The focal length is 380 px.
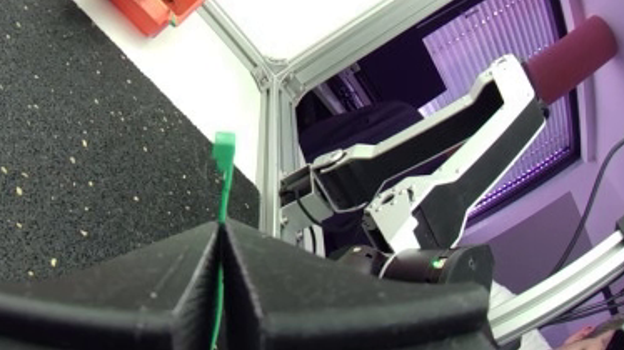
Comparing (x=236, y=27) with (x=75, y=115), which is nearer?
(x=75, y=115)

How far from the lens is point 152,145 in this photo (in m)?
0.388

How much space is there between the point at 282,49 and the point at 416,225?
64.3 cm

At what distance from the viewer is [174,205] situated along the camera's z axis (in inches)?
14.92

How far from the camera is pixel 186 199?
0.400m

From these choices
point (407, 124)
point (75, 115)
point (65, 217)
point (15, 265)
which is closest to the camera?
point (15, 265)

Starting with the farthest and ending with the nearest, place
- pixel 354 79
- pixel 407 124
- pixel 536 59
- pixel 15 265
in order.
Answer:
pixel 536 59
pixel 354 79
pixel 407 124
pixel 15 265

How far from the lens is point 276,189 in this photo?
564mm

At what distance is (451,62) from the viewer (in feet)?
8.718

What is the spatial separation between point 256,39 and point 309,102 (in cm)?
53.7

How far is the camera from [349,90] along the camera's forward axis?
190.4cm

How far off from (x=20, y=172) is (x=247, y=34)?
2.155ft

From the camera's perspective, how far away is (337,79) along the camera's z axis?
178.0cm

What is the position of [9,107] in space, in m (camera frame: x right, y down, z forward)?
(-0.239, -0.049, 0.228)

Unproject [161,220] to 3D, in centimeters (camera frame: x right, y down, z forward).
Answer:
(-14.6, 4.8, 35.1)

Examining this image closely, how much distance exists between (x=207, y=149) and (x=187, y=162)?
5.8 cm

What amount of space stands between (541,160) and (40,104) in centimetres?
386.5

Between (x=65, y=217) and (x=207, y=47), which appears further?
(x=207, y=47)

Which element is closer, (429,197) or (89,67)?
(429,197)

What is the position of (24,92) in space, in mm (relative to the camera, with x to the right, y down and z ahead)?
(-240, -66, 247)

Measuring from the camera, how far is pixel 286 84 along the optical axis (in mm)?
829

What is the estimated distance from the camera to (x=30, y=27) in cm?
27.4

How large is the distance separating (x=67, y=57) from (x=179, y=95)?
0.637 feet
